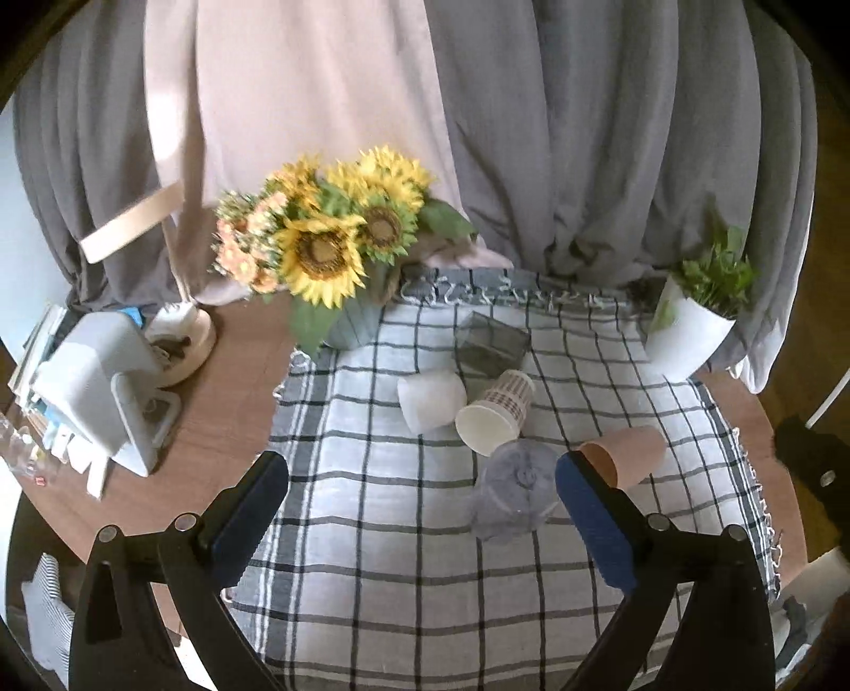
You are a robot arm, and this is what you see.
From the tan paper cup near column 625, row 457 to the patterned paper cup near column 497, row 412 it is 6 inches.
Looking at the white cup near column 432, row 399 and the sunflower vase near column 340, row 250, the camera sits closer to the sunflower vase.
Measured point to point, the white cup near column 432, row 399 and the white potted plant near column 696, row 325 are 16 inches apart.
